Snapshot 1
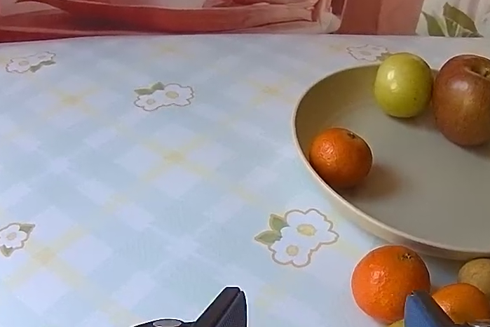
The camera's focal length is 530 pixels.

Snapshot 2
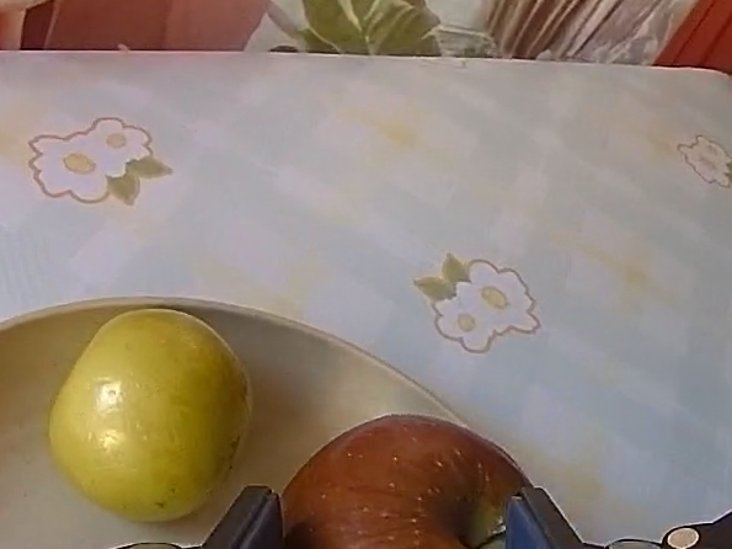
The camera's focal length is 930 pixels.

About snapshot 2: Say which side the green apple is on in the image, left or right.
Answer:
Left.
